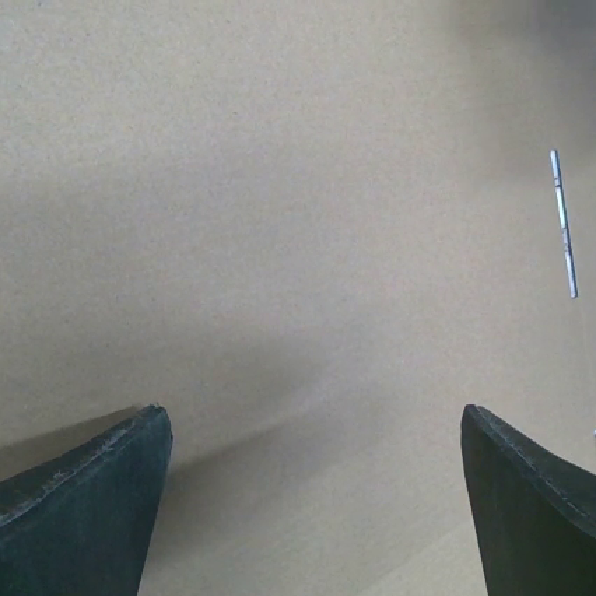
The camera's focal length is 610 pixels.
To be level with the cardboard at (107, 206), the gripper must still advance 3.6 cm.
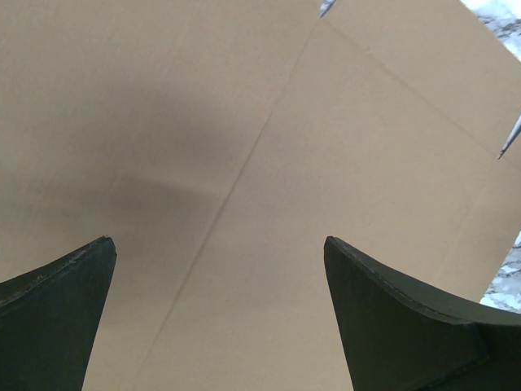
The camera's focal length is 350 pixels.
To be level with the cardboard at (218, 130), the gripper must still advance 7.3 cm.
